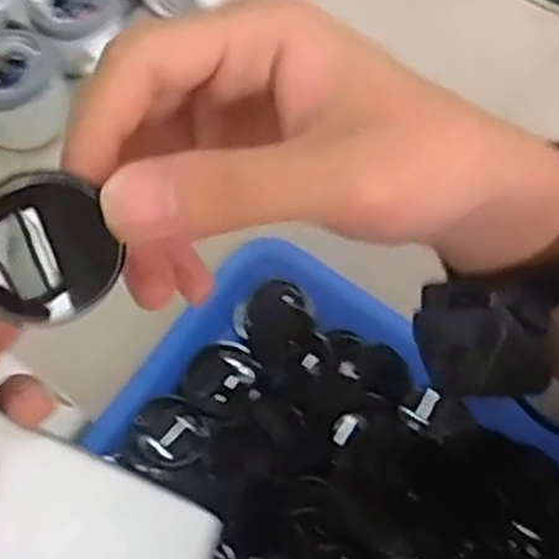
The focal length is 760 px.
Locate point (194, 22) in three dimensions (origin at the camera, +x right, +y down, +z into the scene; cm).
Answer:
(-2.2, -6.7, 19.1)

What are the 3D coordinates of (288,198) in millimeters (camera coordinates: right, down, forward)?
(2, -20, 186)

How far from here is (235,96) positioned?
0.678 ft

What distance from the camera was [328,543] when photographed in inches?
15.19

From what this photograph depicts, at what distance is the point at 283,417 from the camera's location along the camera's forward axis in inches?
16.19

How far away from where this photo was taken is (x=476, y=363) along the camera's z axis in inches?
10.49

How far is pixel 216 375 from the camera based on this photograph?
0.42 m

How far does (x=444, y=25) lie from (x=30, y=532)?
0.48m

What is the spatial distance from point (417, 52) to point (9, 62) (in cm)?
30.2

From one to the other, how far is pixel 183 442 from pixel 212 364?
1.71 inches

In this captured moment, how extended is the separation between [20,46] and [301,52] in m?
0.31

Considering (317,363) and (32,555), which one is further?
(317,363)

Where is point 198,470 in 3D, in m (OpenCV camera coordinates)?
(-0.042, 0.095, 0.396)

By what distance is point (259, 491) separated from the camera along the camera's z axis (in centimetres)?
39.2

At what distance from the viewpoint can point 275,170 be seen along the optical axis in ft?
0.61

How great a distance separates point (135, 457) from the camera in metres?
0.39

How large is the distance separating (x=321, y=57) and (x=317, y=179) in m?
0.04

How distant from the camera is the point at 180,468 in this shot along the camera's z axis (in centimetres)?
39.6

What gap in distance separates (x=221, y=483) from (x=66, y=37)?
0.28 m

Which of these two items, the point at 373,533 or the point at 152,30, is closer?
the point at 152,30
